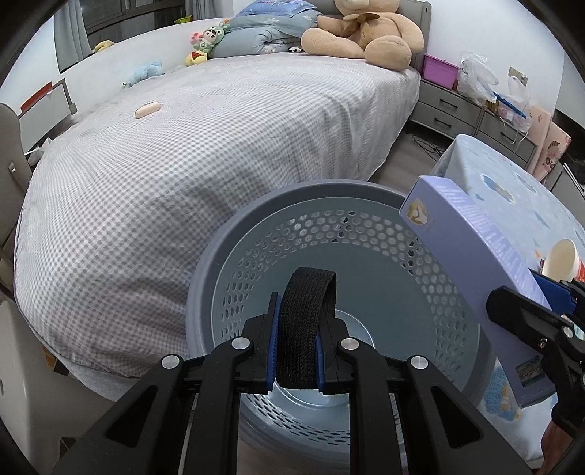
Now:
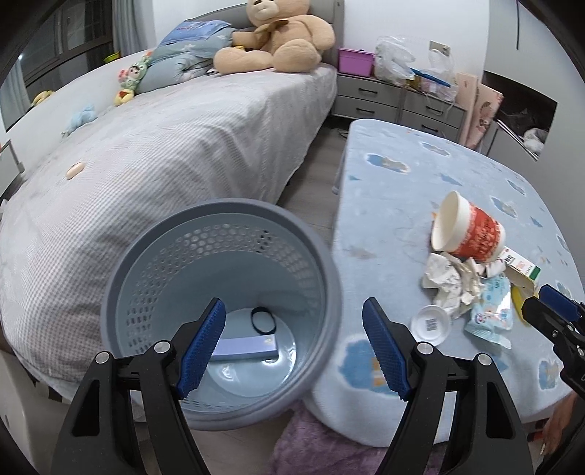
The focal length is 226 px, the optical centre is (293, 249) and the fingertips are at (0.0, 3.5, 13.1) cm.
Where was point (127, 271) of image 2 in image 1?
[233, 246]
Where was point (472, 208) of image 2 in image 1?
[579, 260]
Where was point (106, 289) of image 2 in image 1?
[203, 264]
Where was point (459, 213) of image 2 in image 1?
[574, 264]
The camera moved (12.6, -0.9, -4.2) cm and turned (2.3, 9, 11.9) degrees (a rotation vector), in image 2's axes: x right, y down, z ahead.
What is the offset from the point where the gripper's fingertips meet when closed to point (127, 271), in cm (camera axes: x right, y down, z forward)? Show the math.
Match in image 1: (233, 246)
Lens distortion: too large to triangulate
Depth ~ 22.5 cm
Right of the camera ~ -20.8 cm
Down from the camera ~ 2.7 cm
Offset = (right, down, depth) - fingertips = (-20.8, 2.7, 22.5) - (0.0, 3.5, 13.1) = (-20.8, -0.8, 9.4) cm
Between the fingers? no
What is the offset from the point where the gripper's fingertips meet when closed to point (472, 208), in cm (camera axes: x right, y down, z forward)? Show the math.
Match in image 1: (579, 260)
Lens distortion: too large to triangulate
Depth ~ 18.2 cm
Right of the camera ~ 19.1 cm
Down from the camera ~ -4.4 cm
Offset = (right, down, depth) - fingertips = (19.1, -4.4, 18.2) - (0.0, 3.5, 13.1) = (19.1, -7.9, 5.1) cm
Between the fingers? no
